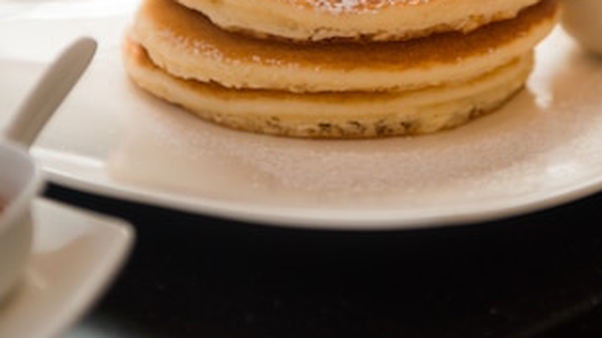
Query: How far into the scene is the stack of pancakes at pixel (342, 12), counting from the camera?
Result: Around 72.7cm.
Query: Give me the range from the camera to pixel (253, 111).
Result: Around 73.2cm.
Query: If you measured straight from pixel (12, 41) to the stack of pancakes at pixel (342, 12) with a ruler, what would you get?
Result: Around 12.7cm.
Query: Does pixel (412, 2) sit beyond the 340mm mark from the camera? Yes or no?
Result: Yes.
